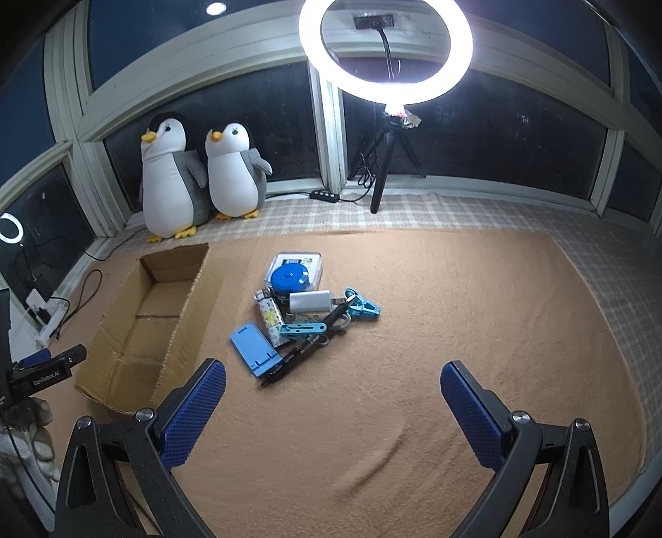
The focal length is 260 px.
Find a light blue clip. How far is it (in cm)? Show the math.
Location: (293, 331)
Edge pixels: (279, 332), (327, 329)
Size in pixels = √((327 − 279)² + (332 − 329)²) = 48 px
Real size ≈ 5.5 cm
Distance from the camera = focal length × real size ÷ size in pixels = 260 × 5.5 ÷ 48 = 29.8 cm
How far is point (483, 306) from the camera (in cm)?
30.2
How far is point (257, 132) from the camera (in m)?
0.491
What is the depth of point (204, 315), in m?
0.313
